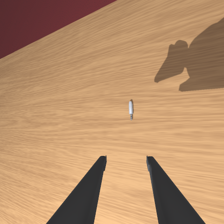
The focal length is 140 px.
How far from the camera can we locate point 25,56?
2.009ft

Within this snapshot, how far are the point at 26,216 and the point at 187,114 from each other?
1.867 ft

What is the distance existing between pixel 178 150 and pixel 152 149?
0.163 ft

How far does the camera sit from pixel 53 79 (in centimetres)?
48.2

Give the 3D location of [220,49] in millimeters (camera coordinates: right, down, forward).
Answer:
(193, -110, 219)

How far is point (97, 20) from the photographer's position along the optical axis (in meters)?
0.401

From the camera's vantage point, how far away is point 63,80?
0.450 m

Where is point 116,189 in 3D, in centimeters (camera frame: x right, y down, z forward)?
(1.1, 17.0, 29.7)

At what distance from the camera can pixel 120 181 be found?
0.295 metres

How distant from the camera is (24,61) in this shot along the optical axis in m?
0.610

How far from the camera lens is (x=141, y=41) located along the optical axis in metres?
0.311

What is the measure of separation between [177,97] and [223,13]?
16.9cm

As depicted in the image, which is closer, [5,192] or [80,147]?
[80,147]

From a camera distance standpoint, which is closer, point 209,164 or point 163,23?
point 209,164

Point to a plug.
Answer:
[130, 109]

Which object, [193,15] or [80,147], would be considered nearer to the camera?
[193,15]

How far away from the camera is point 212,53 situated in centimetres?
22.6

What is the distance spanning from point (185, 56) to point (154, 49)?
70mm
